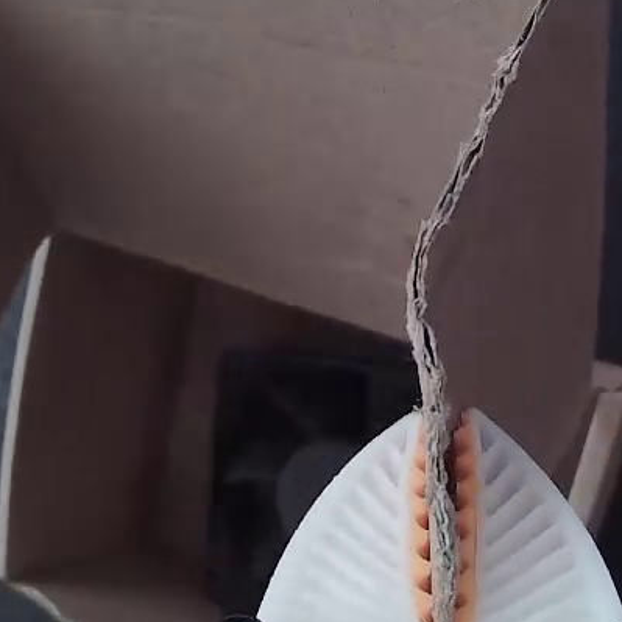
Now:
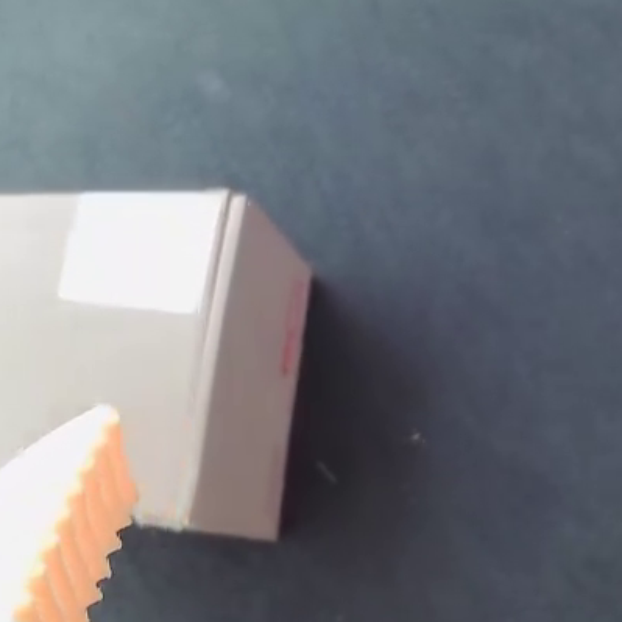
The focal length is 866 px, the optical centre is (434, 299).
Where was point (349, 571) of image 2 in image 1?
out of view
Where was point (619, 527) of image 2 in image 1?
out of view
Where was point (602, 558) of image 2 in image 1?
out of view
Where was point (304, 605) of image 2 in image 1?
out of view
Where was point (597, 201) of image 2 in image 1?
out of view
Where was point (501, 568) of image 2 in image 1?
out of view
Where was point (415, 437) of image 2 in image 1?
out of view
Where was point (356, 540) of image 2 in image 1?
out of view
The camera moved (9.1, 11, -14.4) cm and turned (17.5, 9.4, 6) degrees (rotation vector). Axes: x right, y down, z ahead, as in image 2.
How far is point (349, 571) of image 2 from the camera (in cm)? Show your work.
In image 1: out of view, so can't triangulate
Estimated depth ~ 35.5 cm
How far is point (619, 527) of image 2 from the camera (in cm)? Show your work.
In image 1: out of view, so can't triangulate
Estimated depth ~ 34.2 cm
